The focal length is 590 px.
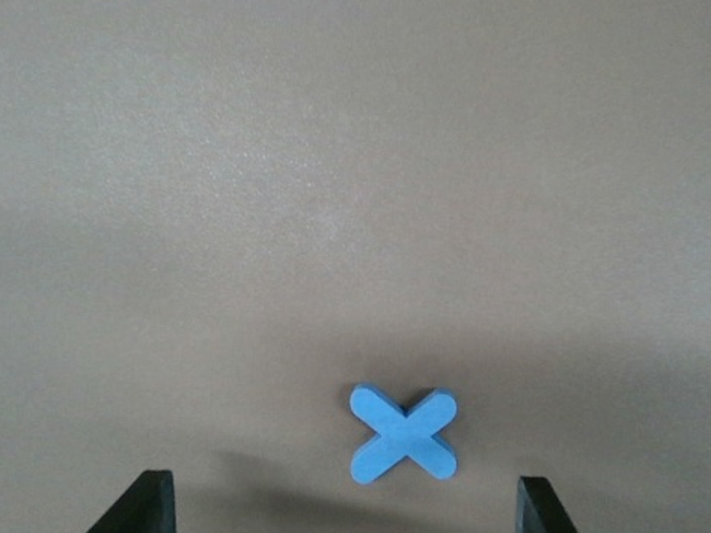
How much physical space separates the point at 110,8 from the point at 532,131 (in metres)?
0.137

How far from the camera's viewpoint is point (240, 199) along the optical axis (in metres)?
0.184

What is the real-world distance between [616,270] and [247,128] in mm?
122

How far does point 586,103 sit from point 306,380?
0.398 feet

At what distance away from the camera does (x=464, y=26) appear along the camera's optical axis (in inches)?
7.07

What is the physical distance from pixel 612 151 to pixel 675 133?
0.020 m

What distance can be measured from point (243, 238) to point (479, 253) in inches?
2.89

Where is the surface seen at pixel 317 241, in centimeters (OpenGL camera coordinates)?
(-1.2, 0.8, -18.2)

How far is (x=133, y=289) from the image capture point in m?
0.186

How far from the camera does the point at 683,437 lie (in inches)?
6.78

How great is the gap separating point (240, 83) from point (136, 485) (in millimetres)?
119

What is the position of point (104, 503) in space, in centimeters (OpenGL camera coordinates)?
(-8.0, -7.6, -18.6)

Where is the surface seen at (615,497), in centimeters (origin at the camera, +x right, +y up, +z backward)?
(8.0, -7.1, -17.4)

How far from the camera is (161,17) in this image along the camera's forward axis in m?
0.187

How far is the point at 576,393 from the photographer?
0.175 m

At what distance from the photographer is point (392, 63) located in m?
0.181

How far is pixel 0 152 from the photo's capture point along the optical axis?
190mm

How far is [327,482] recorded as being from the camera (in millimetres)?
181
